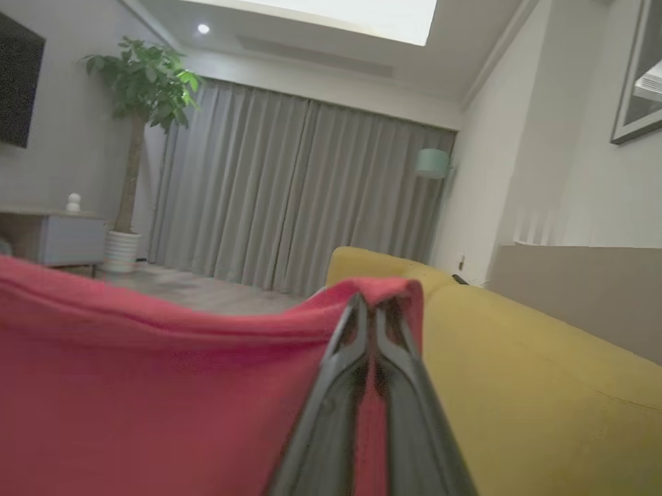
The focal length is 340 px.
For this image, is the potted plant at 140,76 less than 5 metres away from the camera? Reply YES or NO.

YES

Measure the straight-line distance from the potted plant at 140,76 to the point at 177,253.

I'd say 1.64 metres.

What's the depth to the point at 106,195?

It's roughly 3.11 metres from the lens.

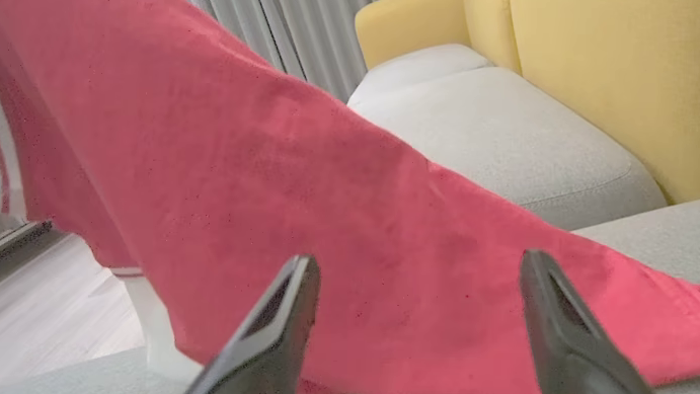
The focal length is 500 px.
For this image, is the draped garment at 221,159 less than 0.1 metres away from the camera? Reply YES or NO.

NO

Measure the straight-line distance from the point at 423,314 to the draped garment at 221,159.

I'd say 0.13 metres.

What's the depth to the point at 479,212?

It's roughly 0.27 metres from the lens.

